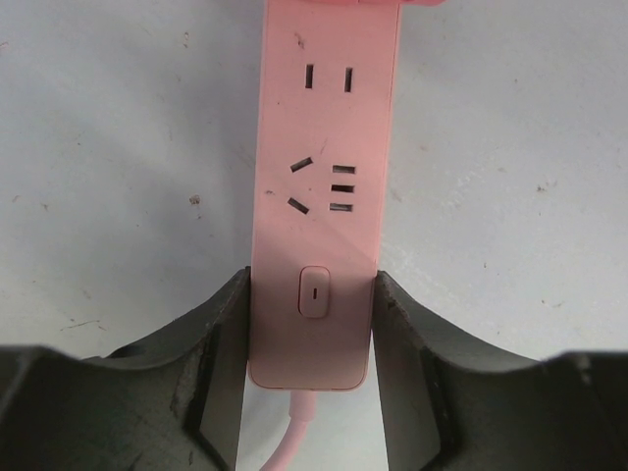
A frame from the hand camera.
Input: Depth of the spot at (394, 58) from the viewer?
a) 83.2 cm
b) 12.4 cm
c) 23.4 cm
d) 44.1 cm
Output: b) 12.4 cm
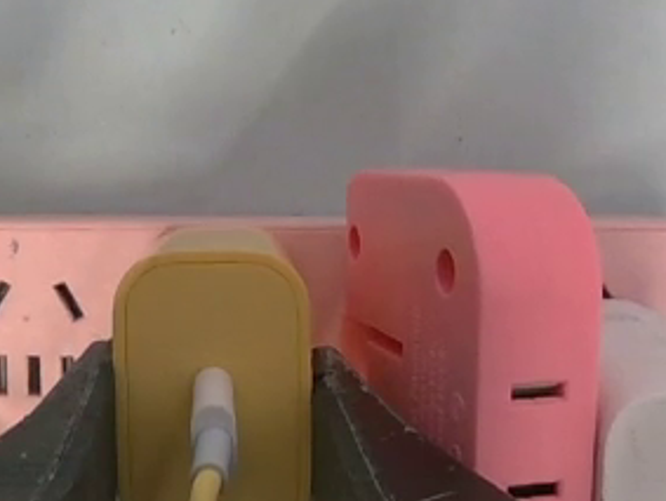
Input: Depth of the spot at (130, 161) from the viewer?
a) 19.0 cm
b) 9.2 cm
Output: a) 19.0 cm
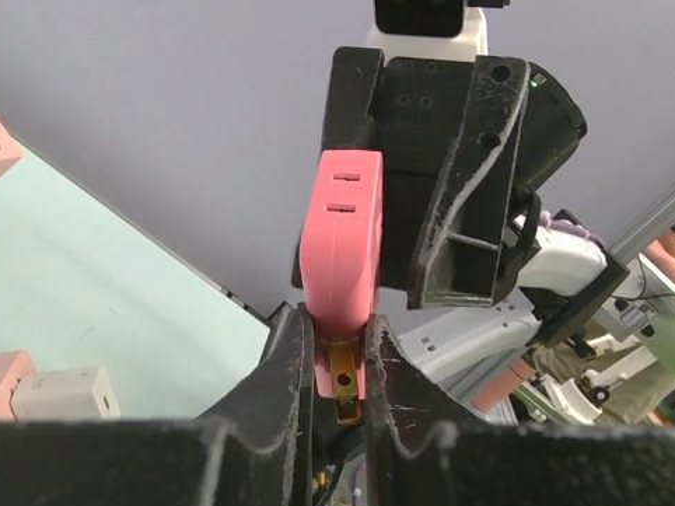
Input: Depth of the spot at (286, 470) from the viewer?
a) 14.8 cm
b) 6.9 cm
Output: b) 6.9 cm
